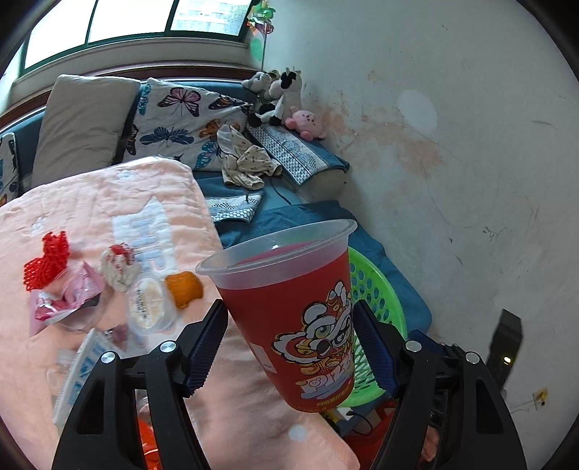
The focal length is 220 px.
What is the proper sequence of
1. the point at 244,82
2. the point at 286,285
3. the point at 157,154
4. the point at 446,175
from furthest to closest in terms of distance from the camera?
1. the point at 244,82
2. the point at 157,154
3. the point at 446,175
4. the point at 286,285

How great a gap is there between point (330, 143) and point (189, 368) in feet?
3.792

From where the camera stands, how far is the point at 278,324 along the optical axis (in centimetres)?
9.6

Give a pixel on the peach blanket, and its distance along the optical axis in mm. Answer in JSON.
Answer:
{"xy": [109, 203], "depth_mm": 294}

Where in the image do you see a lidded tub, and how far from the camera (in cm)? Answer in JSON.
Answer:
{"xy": [150, 306], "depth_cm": 19.7}

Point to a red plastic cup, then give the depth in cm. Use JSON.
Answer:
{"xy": [293, 311], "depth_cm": 9.5}

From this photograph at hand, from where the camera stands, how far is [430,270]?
78.2cm

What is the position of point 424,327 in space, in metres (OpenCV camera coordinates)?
(0.541, 0.326, 0.726)

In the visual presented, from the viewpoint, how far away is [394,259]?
91.0 cm

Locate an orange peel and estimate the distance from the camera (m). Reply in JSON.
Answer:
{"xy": [183, 287], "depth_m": 0.237}

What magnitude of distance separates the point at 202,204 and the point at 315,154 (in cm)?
71.2

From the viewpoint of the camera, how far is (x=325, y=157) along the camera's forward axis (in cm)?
95.6

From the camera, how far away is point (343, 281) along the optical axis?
105 mm

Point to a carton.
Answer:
(81, 369)

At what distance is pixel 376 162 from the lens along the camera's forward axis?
87.3 centimetres

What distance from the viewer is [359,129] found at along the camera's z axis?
0.885m

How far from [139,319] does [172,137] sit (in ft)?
3.094

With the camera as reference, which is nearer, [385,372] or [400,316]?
[385,372]

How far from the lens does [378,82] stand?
0.719 m

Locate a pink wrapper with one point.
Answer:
(63,300)

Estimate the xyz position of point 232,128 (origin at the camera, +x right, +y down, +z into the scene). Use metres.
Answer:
(-0.274, -0.576, 0.961)

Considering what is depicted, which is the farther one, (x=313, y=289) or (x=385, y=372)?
(x=313, y=289)

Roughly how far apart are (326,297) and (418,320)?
0.848 meters
